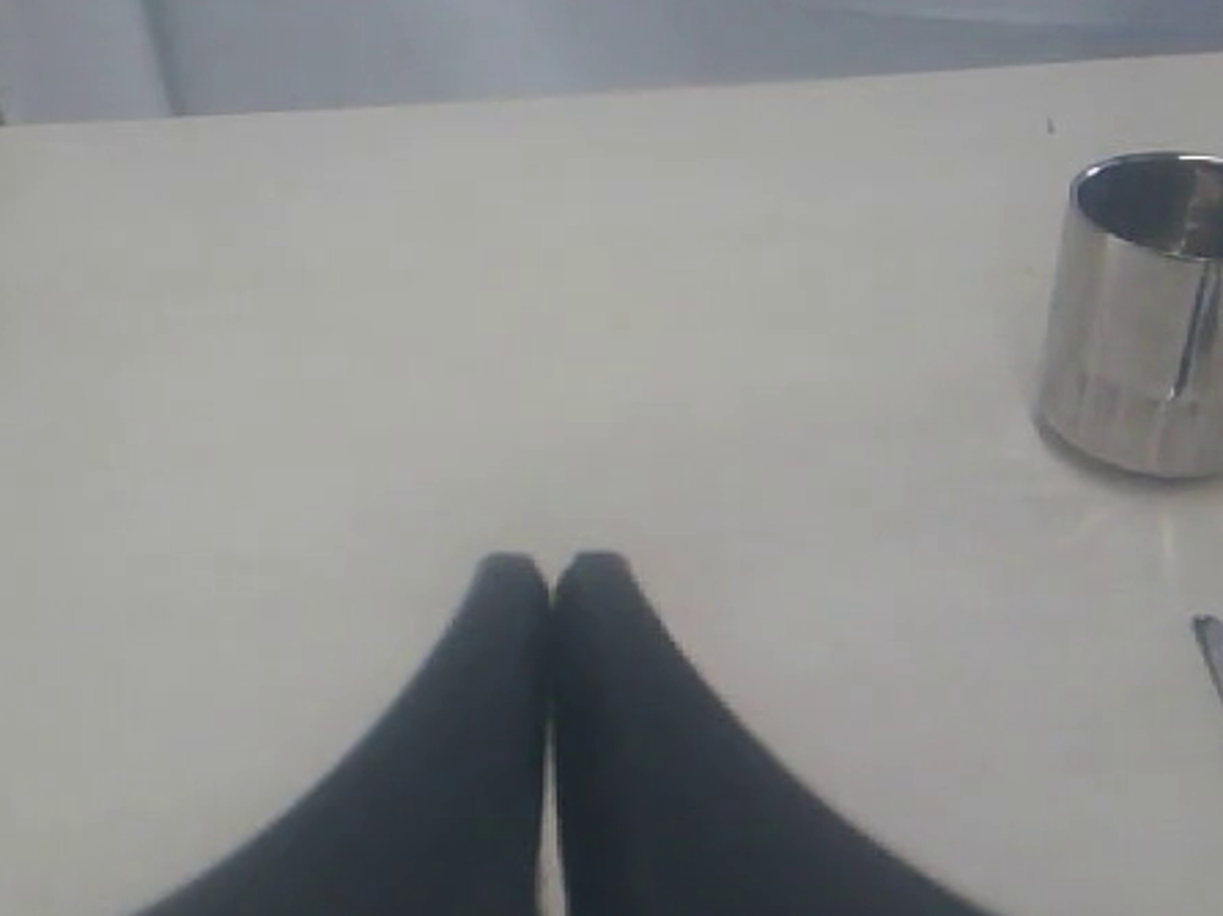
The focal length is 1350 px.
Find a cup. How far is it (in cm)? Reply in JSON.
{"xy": [1128, 399], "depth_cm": 39.5}
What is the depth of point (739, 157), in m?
0.621
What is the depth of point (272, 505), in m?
0.429
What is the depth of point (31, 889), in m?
0.321
